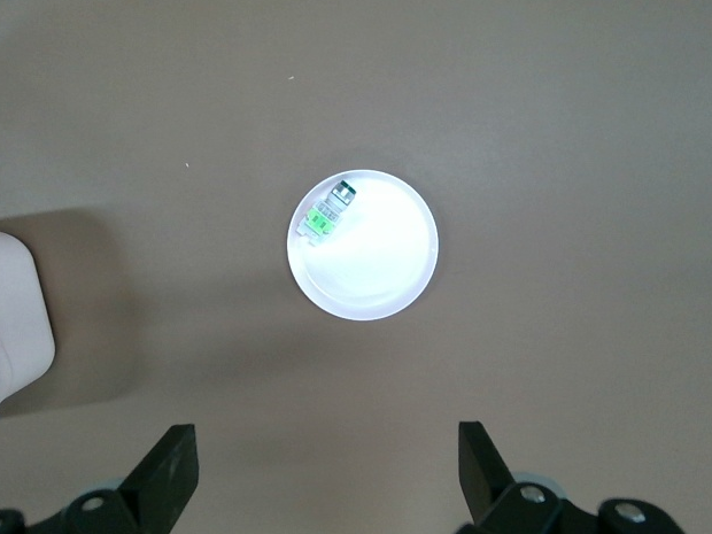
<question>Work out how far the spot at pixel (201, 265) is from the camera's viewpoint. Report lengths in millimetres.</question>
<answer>567 millimetres</answer>
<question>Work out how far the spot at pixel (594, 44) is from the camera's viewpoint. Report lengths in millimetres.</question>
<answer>524 millimetres</answer>
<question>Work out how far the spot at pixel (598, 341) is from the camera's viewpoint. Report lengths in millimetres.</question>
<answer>567 millimetres</answer>
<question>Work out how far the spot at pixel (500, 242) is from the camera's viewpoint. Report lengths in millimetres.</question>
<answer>555 millimetres</answer>
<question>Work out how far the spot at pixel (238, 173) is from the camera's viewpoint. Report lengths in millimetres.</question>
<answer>552 millimetres</answer>
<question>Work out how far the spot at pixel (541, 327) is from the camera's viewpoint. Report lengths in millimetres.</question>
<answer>566 millimetres</answer>
